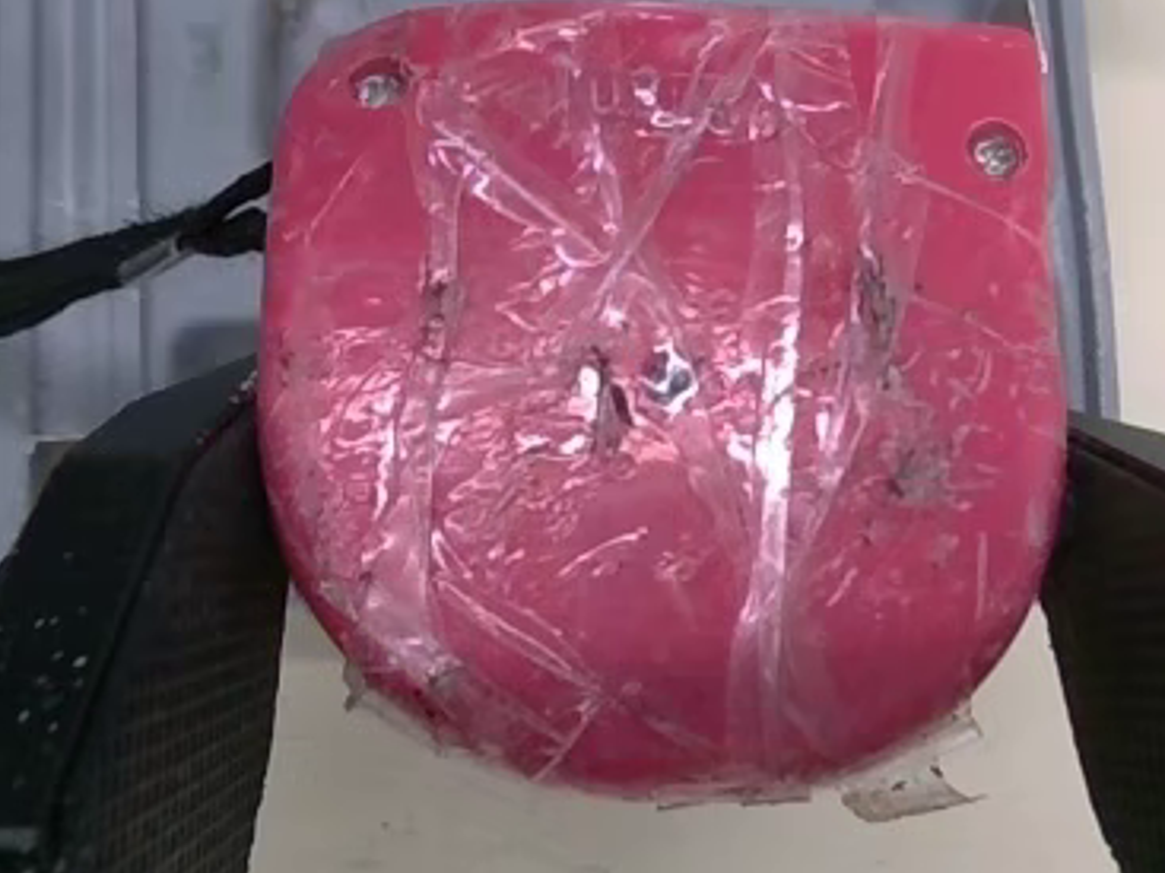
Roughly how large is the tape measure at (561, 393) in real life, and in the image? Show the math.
Physical span ≈ 5.5 cm
Opposite edges: (262, 374), (1060, 425)
Span in pixels = √((1060 − 262)² + (425 − 374)²) = 800 px
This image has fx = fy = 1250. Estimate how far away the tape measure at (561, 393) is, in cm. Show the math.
Depth = focal length × physical span ÷ span in pixels = 1250 × 5.5 ÷ 800 = 8.6 cm
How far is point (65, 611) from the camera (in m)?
0.065
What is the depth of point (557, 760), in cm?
8.1
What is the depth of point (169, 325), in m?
0.141
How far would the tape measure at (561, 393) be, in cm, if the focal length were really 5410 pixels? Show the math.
Depth = focal length × physical span ÷ span in pixels = 5410 × 5.5 ÷ 800 = 37.2 cm
